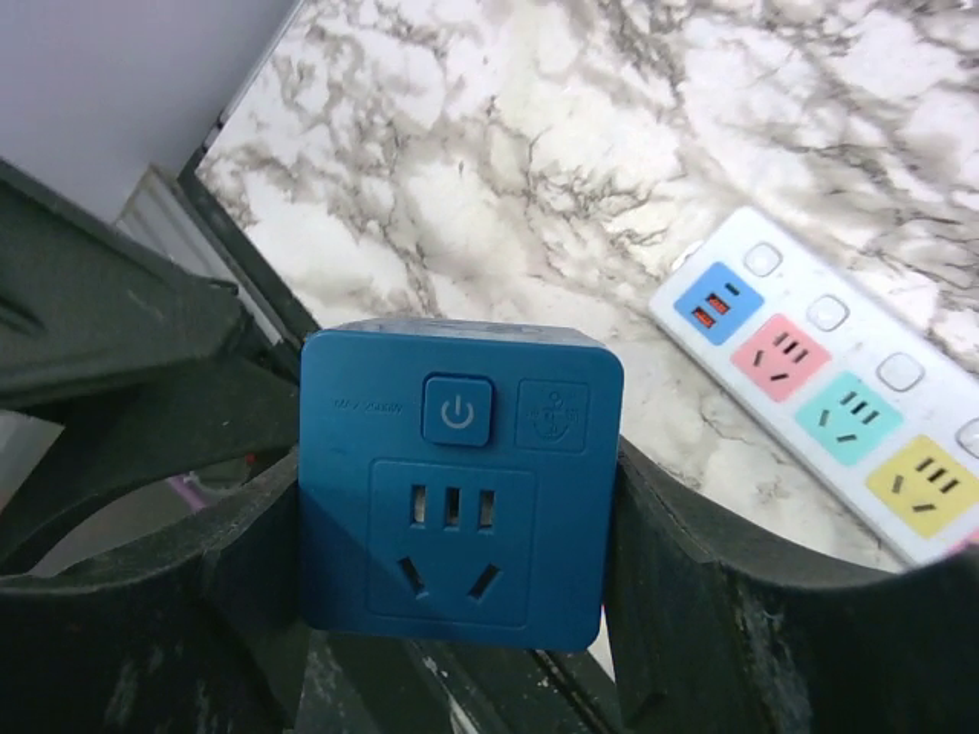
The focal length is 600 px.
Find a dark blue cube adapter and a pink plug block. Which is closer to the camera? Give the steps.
Dark blue cube adapter: at (461, 439), depth ≈ 10.5 cm
Pink plug block: at (780, 358), depth ≈ 30.0 cm
Comparison: 10.5 < 30.0
Closer to the camera: dark blue cube adapter
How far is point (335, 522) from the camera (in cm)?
10.9
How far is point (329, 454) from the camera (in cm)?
10.9
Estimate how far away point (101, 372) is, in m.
0.109
